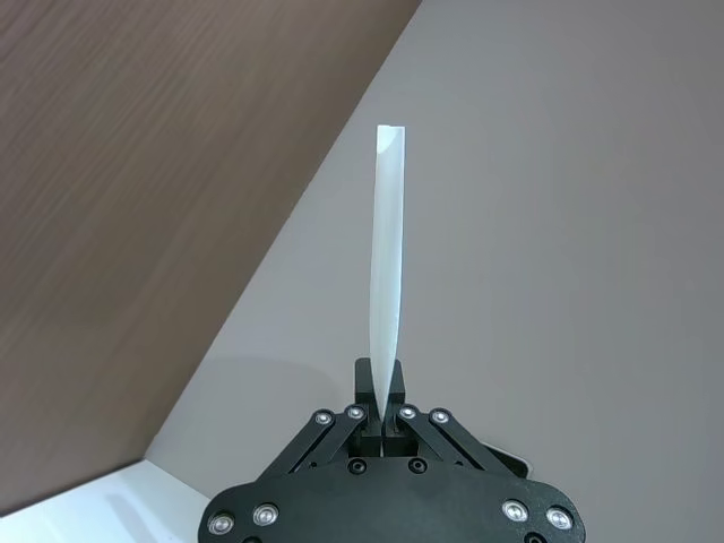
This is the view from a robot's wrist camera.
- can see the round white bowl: 0
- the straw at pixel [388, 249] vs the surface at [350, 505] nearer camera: The surface at [350, 505]
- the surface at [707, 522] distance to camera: 563mm
